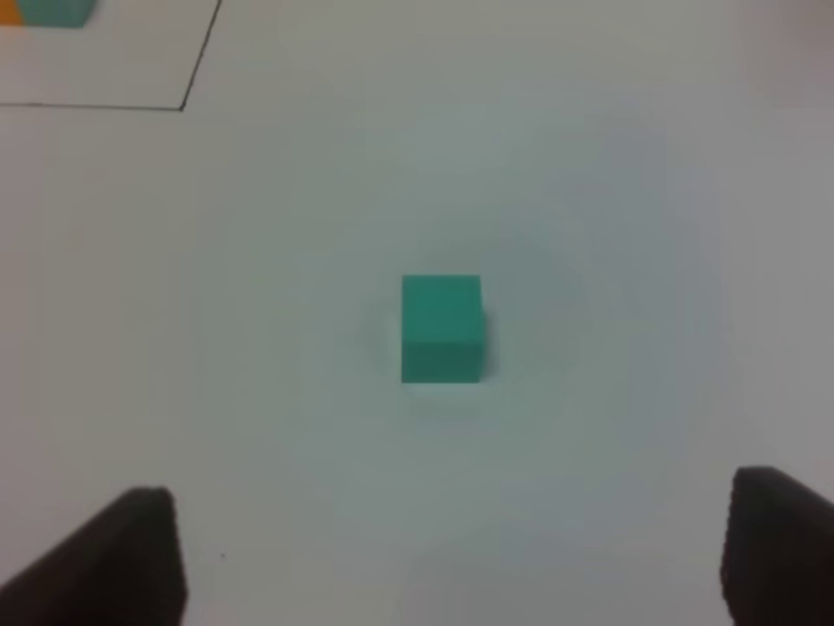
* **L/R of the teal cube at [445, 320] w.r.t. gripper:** Right
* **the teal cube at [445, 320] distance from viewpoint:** 388mm
